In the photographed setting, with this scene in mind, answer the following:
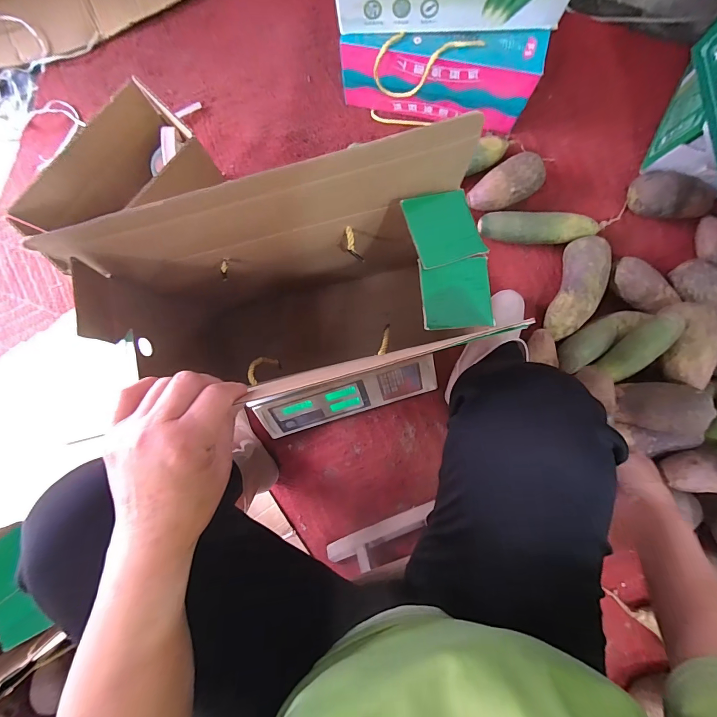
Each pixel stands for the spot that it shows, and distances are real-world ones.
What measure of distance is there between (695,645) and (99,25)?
1379 mm

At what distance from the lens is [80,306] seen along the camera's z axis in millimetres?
277

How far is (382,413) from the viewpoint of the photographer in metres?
0.685

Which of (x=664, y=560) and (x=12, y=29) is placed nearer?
(x=664, y=560)

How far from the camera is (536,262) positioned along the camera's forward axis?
2.252 feet

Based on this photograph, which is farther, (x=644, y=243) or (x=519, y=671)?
(x=644, y=243)

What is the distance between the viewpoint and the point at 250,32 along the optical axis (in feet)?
2.390

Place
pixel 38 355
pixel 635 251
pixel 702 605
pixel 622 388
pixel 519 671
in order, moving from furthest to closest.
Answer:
1. pixel 38 355
2. pixel 635 251
3. pixel 622 388
4. pixel 702 605
5. pixel 519 671

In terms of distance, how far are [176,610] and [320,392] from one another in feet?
1.355

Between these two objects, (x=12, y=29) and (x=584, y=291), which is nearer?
(x=584, y=291)

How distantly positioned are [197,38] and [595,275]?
94.3cm

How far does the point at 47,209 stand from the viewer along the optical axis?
509 mm

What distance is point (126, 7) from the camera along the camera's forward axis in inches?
29.09

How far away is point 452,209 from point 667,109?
0.701 meters

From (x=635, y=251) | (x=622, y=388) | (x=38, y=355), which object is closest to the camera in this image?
(x=622, y=388)

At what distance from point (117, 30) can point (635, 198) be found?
1.117m

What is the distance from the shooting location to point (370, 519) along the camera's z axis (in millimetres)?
699

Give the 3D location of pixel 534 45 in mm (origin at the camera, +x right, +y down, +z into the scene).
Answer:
(280, -501, 555)

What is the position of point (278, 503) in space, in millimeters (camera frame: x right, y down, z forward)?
(-160, 290, 693)

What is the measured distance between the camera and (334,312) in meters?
0.592

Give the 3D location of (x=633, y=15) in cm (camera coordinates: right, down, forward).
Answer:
(53.4, -66.8, 67.6)

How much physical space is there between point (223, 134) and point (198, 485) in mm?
785

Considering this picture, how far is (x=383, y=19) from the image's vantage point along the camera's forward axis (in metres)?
0.552
